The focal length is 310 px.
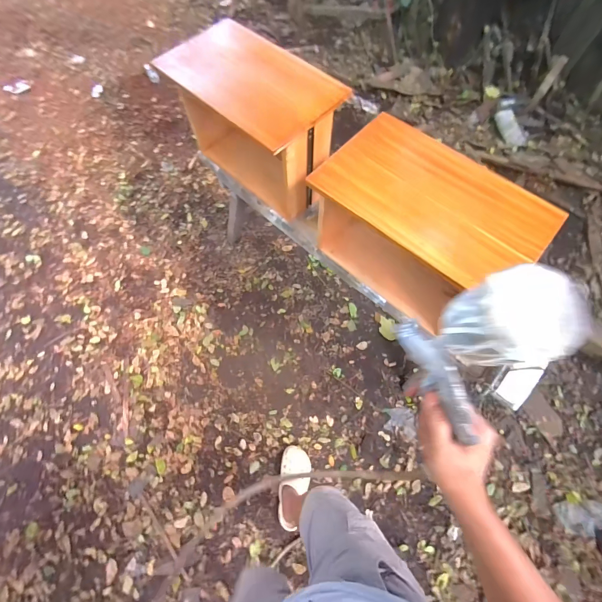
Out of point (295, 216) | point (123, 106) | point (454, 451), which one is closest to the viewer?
point (454, 451)

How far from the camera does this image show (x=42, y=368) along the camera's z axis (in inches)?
52.52

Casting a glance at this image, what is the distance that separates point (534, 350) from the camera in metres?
0.24

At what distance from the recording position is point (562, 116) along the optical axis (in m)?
1.67

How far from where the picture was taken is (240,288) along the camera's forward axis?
4.786 feet

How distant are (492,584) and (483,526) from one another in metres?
0.05

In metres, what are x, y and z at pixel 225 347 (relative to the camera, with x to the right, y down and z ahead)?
(-0.329, 0.202, 1.368)

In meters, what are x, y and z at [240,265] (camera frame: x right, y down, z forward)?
(-0.294, -0.169, 1.508)

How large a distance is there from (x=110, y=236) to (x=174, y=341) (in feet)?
2.19

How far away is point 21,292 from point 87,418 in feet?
2.31

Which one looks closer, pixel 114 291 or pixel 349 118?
pixel 114 291

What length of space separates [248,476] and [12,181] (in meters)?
1.94

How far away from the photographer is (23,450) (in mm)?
1213

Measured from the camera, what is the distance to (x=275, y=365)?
133.8 centimetres

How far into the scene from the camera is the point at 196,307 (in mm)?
1420

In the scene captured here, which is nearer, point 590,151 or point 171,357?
point 171,357

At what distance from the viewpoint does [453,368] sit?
0.31m

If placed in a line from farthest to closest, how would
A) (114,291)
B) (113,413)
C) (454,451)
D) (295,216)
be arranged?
(114,291), (113,413), (295,216), (454,451)

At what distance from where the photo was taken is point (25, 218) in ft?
5.25

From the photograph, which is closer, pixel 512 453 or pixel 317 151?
pixel 317 151

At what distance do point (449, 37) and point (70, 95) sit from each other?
2275 millimetres

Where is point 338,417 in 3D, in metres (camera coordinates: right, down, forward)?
(0.149, 0.468, 1.257)

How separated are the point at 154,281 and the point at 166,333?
279 mm
